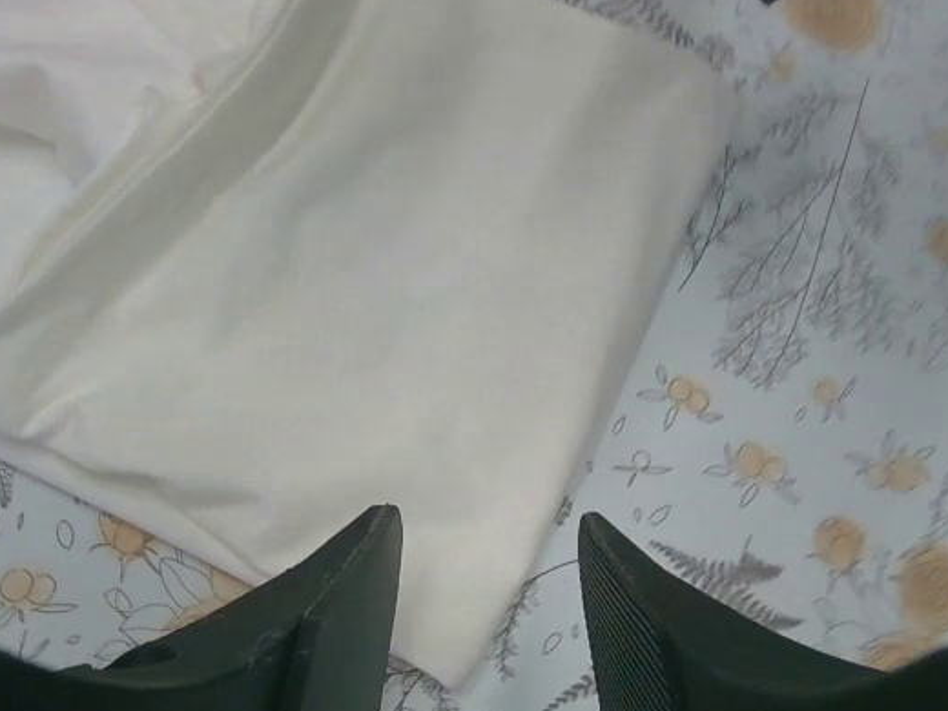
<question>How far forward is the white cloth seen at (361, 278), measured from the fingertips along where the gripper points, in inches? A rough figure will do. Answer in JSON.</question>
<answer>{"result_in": 5}</answer>
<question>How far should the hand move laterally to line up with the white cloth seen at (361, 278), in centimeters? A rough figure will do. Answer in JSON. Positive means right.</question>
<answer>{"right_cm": -5}</answer>
